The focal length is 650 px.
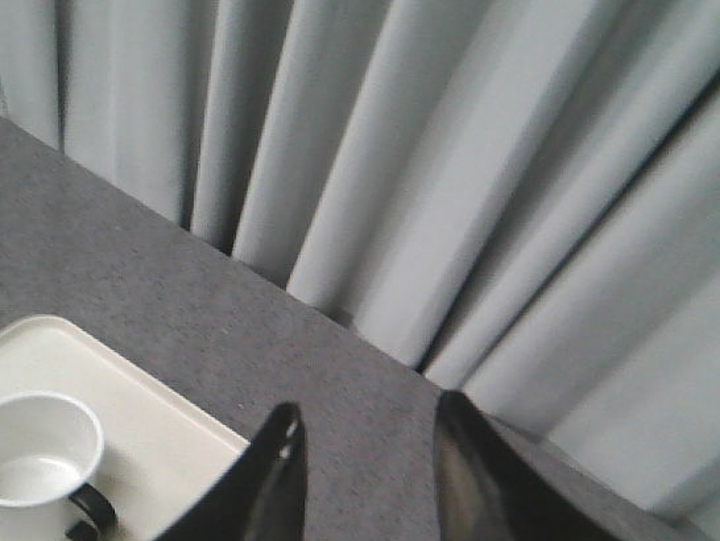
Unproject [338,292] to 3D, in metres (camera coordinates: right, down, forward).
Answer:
(-0.026, 0.026, 0.779)

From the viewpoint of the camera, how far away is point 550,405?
725 millimetres

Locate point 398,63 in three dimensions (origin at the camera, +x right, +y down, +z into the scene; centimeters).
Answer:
(3.5, -18.5, 58.2)

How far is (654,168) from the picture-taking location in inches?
21.31

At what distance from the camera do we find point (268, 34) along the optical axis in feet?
2.186

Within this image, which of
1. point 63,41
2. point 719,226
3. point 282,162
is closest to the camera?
point 719,226

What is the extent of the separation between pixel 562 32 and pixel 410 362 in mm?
395

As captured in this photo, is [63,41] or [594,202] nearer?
[594,202]

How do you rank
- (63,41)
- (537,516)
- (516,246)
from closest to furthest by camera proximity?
(537,516) → (516,246) → (63,41)

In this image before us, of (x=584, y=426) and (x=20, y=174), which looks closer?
(x=584, y=426)

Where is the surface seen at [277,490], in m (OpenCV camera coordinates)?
(-0.011, 0.029, 0.086)

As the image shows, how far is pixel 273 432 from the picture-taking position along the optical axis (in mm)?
100

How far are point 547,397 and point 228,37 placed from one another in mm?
505

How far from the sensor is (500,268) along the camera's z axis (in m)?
0.644

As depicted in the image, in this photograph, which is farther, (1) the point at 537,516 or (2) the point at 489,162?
(2) the point at 489,162

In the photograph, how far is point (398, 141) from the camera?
0.643 metres

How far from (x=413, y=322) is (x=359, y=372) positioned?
8.3 centimetres

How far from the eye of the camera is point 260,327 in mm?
730

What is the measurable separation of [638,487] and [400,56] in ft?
1.665

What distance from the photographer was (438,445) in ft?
0.360

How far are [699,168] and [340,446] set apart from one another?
0.405m

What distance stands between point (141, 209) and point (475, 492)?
79.6 cm

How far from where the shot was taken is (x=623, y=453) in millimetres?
695
